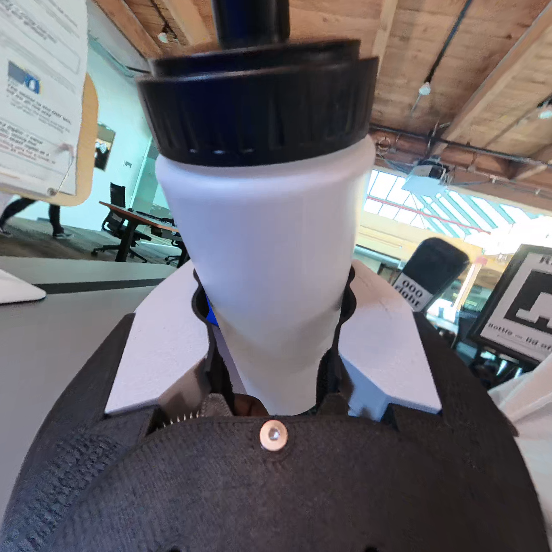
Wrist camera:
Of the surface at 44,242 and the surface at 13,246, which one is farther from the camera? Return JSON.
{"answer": "surface at 44,242"}
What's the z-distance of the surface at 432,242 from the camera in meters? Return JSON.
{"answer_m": 0.23}
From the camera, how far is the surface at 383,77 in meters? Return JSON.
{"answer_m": 2.95}
